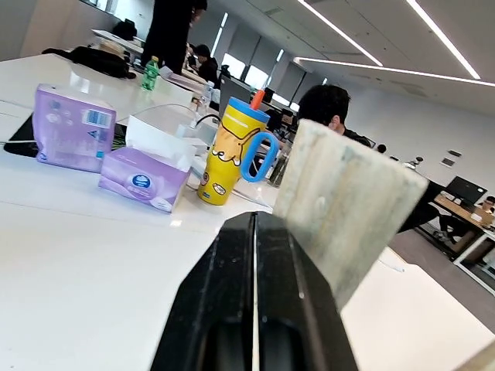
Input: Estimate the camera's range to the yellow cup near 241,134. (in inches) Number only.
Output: 16.5
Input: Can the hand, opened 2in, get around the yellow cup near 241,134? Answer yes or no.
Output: no
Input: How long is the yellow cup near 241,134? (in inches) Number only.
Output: 7.9
